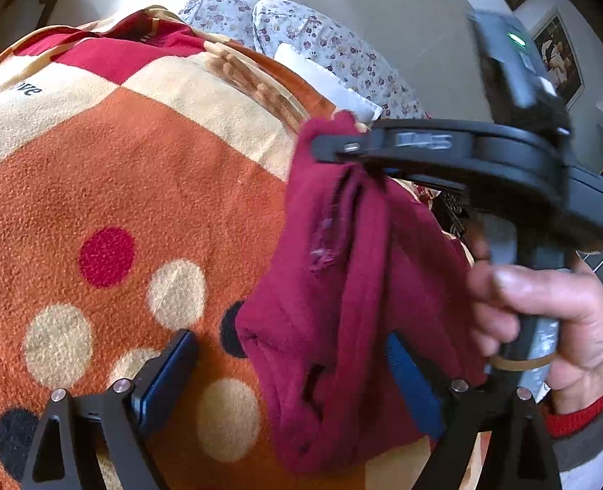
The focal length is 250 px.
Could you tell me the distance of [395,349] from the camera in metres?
0.098

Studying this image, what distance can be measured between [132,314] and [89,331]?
0.022 metres

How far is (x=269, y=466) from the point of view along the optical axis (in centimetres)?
8.1

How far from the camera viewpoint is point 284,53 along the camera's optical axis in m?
0.628

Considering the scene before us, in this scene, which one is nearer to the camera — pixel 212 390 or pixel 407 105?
pixel 212 390

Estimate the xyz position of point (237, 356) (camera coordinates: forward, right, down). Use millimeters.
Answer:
(112, -31, 54)

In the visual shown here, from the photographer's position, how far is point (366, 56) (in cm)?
71.9

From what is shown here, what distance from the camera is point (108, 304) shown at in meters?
0.083

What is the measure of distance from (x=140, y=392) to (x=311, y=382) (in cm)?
7.5

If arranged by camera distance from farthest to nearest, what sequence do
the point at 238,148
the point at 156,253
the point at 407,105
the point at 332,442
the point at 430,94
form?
the point at 430,94, the point at 407,105, the point at 238,148, the point at 156,253, the point at 332,442

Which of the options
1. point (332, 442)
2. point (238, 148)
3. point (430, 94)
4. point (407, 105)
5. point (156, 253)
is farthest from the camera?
point (430, 94)

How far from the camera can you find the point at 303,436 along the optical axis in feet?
0.298

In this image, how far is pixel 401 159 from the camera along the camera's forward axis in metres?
0.096

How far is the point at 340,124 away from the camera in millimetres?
162

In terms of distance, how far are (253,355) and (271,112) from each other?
26.0 centimetres

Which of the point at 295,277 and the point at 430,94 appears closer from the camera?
the point at 295,277

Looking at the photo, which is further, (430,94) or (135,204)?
(430,94)

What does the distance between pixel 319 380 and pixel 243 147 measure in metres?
0.166

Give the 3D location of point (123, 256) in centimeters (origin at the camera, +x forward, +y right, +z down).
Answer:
(9.8, -8.4, 0.4)

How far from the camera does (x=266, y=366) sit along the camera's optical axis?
110mm

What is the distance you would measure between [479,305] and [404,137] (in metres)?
0.094

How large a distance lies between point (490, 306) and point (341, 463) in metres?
0.109

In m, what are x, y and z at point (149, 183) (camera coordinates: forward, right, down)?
(0.125, -0.088, -0.037)
